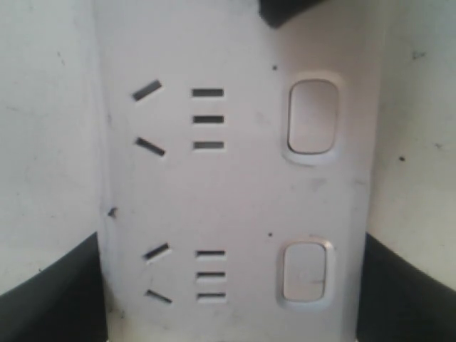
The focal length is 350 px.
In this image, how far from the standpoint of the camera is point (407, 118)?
103 mm

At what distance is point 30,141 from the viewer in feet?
0.36

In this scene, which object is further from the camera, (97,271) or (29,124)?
(29,124)

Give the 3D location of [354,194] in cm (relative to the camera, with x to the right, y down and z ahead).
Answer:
(2.8, 0.9, 7.8)

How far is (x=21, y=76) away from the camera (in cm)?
10.6

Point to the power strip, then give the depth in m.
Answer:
(235, 200), 0.078 m

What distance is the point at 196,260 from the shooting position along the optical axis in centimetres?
8.2

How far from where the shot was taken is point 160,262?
0.08 m

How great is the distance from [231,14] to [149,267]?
5.9 centimetres

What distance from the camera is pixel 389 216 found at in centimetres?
11.0

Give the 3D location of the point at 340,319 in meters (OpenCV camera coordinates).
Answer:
(0.028, 0.041, 0.088)

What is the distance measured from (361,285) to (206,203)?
44 millimetres

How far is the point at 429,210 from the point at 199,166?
77 millimetres

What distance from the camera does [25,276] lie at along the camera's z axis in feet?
0.40

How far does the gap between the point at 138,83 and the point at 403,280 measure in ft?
0.22

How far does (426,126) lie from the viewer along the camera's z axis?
0.10 m

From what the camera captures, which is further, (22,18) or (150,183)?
(22,18)

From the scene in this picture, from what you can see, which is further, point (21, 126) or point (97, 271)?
point (21, 126)
